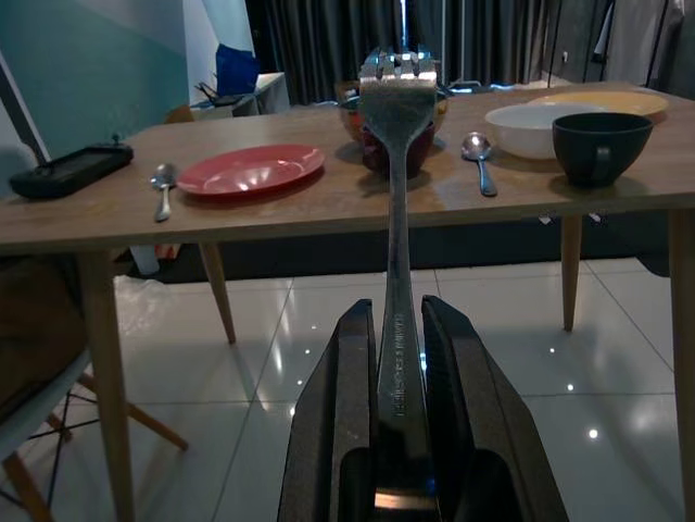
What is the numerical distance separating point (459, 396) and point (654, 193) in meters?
0.452

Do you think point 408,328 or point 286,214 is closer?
point 408,328

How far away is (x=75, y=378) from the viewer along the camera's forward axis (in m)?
0.716

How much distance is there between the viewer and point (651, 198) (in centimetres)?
42.1

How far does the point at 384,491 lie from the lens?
0.074 meters

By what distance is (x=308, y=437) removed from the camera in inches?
2.71

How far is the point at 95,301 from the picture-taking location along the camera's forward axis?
0.663 m

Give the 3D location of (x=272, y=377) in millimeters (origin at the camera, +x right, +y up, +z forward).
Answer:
(-204, -324, 1209)

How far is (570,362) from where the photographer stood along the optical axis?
1.141m

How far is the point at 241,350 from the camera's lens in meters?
1.317

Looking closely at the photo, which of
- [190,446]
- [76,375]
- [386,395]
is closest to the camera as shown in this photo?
[386,395]

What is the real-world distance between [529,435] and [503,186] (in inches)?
17.87

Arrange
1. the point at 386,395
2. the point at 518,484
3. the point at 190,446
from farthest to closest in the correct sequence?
the point at 190,446 > the point at 386,395 > the point at 518,484

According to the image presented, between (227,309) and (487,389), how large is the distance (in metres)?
1.272

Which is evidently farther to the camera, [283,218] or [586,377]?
[586,377]

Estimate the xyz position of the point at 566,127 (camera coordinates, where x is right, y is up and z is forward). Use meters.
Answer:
(0.241, 0.143, 0.489)

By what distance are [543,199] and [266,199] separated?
30.2 cm

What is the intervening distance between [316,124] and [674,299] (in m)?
0.654

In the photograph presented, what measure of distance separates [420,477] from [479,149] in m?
0.556

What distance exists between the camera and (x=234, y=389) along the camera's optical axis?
3.876 ft

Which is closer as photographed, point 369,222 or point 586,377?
point 369,222

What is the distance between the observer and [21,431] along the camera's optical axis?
618 mm

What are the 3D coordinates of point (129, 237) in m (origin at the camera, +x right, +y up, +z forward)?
(-0.241, 0.022, 0.493)
